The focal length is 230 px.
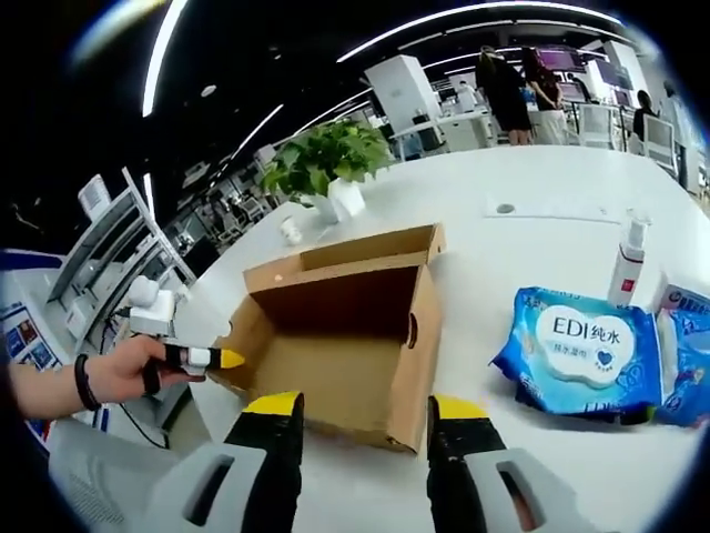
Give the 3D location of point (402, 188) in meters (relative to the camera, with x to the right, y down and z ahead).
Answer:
(0.123, -0.320, 0.714)

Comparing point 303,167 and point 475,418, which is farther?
point 303,167

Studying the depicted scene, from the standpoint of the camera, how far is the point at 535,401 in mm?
132

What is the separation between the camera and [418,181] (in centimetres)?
70.2

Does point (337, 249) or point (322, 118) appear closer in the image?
point (337, 249)

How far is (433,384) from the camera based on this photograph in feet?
0.699

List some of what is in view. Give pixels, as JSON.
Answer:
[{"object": "white pump bottle", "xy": [630, 258]}]

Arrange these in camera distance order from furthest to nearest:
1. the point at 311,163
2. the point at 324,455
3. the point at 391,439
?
the point at 311,163 > the point at 324,455 > the point at 391,439

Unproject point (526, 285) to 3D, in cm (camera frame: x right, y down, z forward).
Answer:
(20.2, 0.0, 24.3)

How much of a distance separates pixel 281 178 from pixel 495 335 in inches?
24.58

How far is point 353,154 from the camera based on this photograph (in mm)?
559

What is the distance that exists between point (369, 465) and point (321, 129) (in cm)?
68.0

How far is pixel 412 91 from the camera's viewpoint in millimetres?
3723

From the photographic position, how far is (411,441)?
0.476ft

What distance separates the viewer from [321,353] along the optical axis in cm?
31.1

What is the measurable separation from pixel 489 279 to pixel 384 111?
580.2cm

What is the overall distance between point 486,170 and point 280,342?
2.289 ft

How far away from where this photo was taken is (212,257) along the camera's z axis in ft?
7.515
